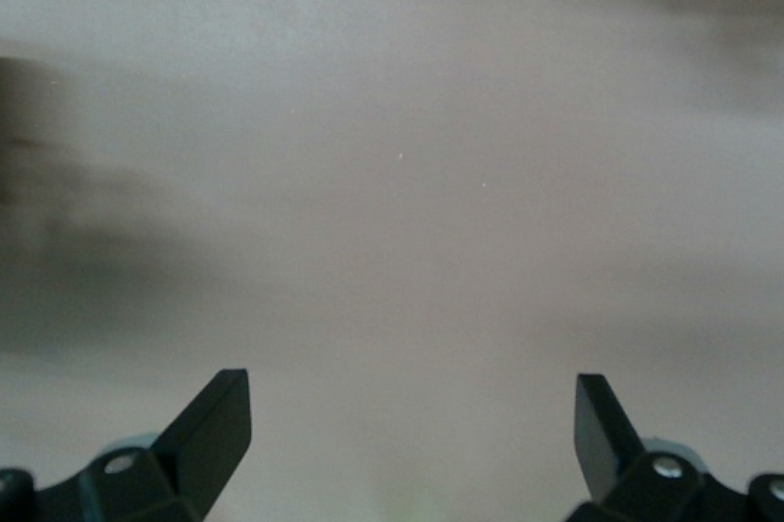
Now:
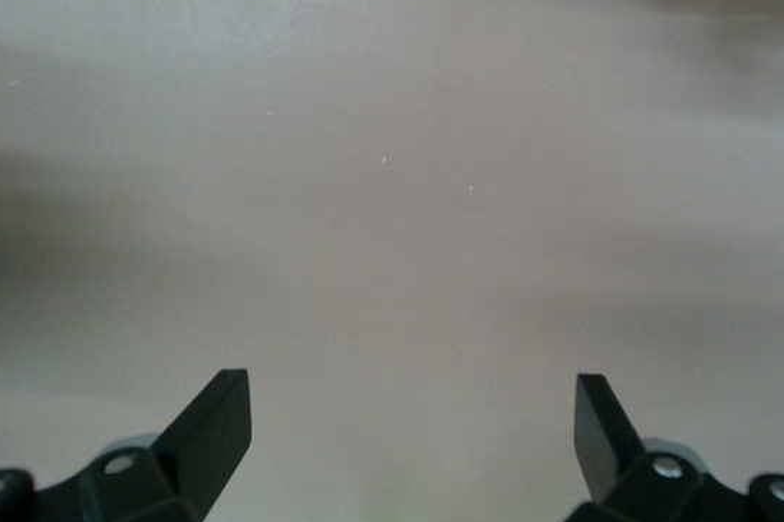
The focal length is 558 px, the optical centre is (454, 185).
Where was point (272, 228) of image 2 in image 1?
[293, 222]
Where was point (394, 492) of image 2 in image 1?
[407, 483]
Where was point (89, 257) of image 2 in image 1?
[119, 248]
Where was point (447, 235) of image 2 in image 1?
[461, 230]
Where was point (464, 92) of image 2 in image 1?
[479, 91]
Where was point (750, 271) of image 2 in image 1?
[758, 268]
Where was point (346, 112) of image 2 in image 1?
[366, 110]
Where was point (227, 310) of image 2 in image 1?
[249, 300]
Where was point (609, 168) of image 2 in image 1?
[619, 166]
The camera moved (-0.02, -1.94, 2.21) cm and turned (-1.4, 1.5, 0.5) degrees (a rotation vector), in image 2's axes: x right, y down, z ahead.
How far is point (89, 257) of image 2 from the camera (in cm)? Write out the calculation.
Same point in image 1: (119, 248)
Lens distortion: small
With the camera's turn undone = (119, 248) rotated by (1.4, -1.5, -0.5) degrees = (100, 238)
Disparity in y = 238 - 257 = -19 px
Pixels from centre = 238 - 185 = 53 px
Depth = (focal length * move down - pixels from centre * move ahead) / disparity = (558 * (-1.94) - 53 * 2.21) / (-19) = (-1082.52 - 117.13) / (-19) = -1199.65 / (-19) = 63.1 cm
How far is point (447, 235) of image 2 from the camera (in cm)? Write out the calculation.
Same point in image 1: (461, 230)
Lens distortion: small
With the camera's turn undone = (461, 230) rotated by (1.4, -1.5, -0.5) degrees = (447, 216)
Disparity in y = 216 - 235 = -19 px
Pixels from centre = 216 - 185 = 31 px
Depth = (focal length * move down - pixels from centre * move ahead) / disparity = (558 * (-1.94) - 31 * 2.21) / (-19) = (-1082.52 - 68.51) / (-19) = -1151.03 / (-19) = 60.6 cm
